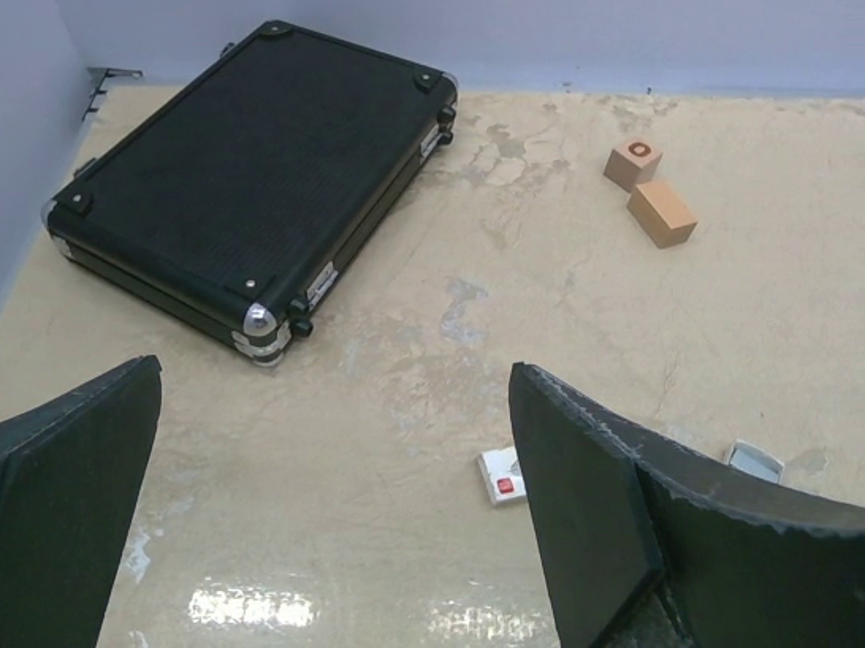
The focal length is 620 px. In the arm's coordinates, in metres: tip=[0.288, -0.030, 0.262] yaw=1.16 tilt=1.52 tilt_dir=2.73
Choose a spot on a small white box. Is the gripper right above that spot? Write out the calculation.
Small white box: at (501, 466)
Where the gripper would land: (364, 598)
Error right in the image: about 0.083 m
Error up in the image: about 0.067 m
Image right, in the arm's axes = (cos(yaw), sin(yaw)) = (cos(1.16), sin(1.16)) = (0.399, 0.917)
Image up, in the arm's axes = (-sin(yaw), cos(yaw)) = (-0.917, 0.399)
Move = error right * image right + error up * image up = 0.083 * (0.399, 0.917) + 0.067 * (-0.917, 0.399) = (-0.028, 0.103) m
Goal = tip + move = (0.288, -0.030) + (-0.028, 0.103) = (0.260, 0.073) m
Distance to move = sqrt((-0.028)^2 + 0.103^2) = 0.107 m
Lined up (within 0.02 m)? 0.107 >= 0.02, so no
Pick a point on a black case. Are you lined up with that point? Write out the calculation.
Black case: at (228, 211)
Where the gripper would land: (364, 598)
Error right in the image: about -0.092 m
Error up in the image: about 0.235 m
Image right, in the arm's axes = (cos(yaw), sin(yaw)) = (cos(1.16), sin(1.16)) = (0.399, 0.917)
Image up, in the arm's axes = (-sin(yaw), cos(yaw)) = (-0.917, 0.399)
Move = error right * image right + error up * image up = -0.092 * (0.399, 0.917) + 0.235 * (-0.917, 0.399) = (-0.252, 0.009) m
Goal = tip + move = (0.288, -0.030) + (-0.252, 0.009) = (0.036, -0.021) m
Distance to move = sqrt((-0.252)^2 + 0.009^2) = 0.252 m
Lined up (within 0.02 m)? 0.252 >= 0.02, so no
